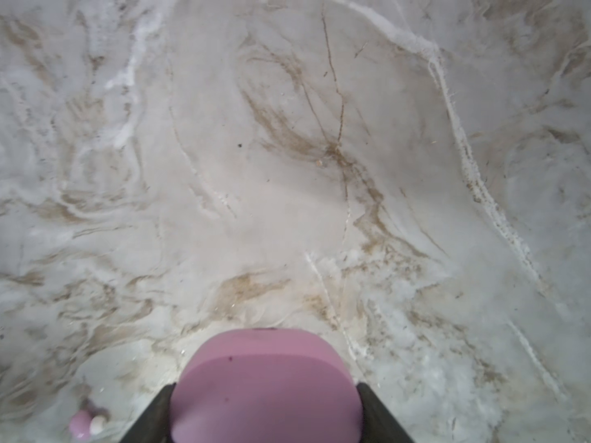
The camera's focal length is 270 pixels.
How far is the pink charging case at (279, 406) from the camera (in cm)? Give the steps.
Actual span ≈ 5.8 cm
Opposite edges: (170, 406), (361, 406)
Span in pixels = 361 − 170 = 191 px
Distance = focal length × actual span / span in pixels = 270 × 5.8 / 191 = 8.2 cm
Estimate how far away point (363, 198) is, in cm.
21.4
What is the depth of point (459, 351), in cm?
21.1
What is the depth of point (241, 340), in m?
0.09
